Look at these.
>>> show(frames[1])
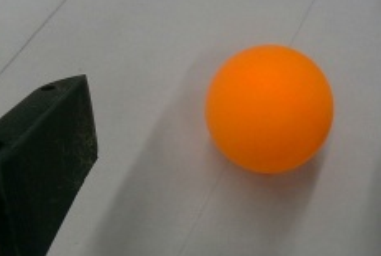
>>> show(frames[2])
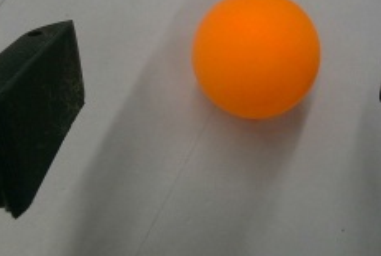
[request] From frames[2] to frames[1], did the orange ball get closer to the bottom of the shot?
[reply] yes
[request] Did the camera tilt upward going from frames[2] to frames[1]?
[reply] yes
